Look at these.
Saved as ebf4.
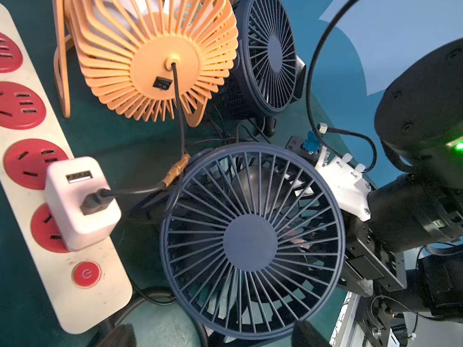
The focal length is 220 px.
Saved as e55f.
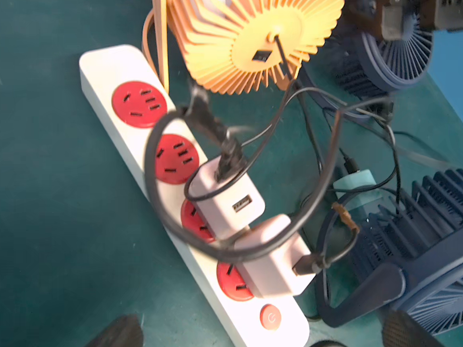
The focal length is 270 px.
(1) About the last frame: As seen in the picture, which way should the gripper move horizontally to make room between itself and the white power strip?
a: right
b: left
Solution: a
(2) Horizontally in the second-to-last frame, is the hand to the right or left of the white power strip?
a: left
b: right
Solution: b
